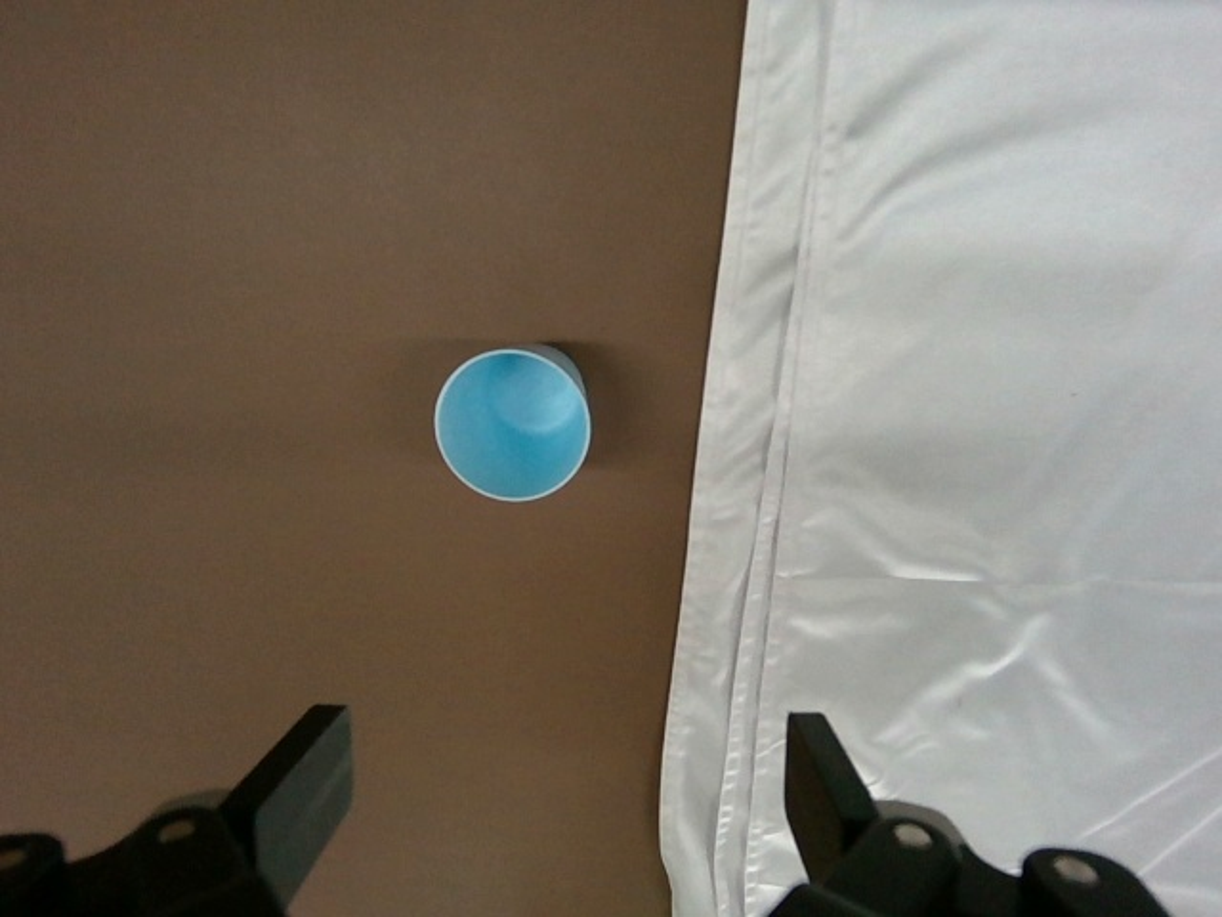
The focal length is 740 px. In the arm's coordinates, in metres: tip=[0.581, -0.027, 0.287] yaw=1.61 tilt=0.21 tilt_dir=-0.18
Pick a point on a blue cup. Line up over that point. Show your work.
Blue cup: at (510, 421)
Where the gripper would land: (620, 432)
Gap right in the picture ~ -0.066 m
Gap up in the picture ~ 0.009 m
Picture right, in the arm's axes = (cos(yaw), sin(yaw)) = (cos(1.61), sin(1.61)) = (-0.039, 0.999)
Picture up, in the arm's axes = (-sin(yaw), cos(yaw)) = (-0.999, -0.039)
Move = gap right * picture right + gap up * picture up = -0.066 * (-0.039, 0.999) + 0.009 * (-0.999, -0.039) = (-0.006, -0.066) m
Target = tip + move = (0.581, -0.027) + (-0.006, -0.066) = (0.575, -0.093) m
Length of the move = sqrt((-0.006)**2 + (-0.066)**2) = 0.066 m
Lined up before moving (within 0.02 m)? 0.066 >= 0.02, so no
